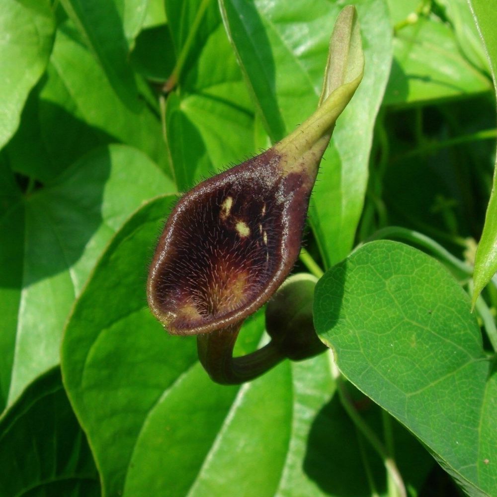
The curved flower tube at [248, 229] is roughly 16 mm across.
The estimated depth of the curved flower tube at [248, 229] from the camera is 115 mm.
